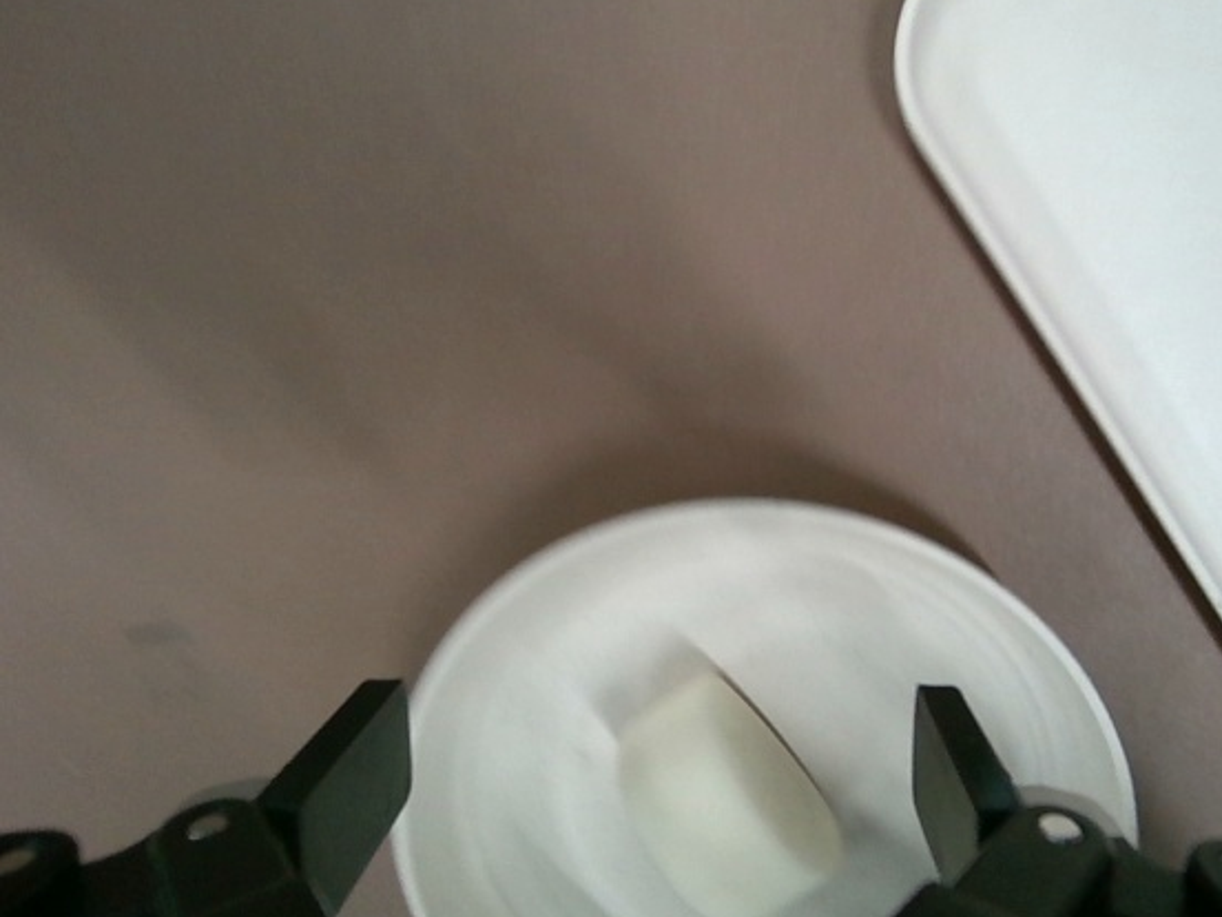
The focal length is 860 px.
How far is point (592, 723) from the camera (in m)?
0.248
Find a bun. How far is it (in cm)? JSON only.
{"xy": [654, 782], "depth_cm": 24.9}
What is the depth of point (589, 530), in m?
0.238
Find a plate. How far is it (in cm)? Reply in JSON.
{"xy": [512, 754], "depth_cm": 24.8}
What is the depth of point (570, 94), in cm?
21.3
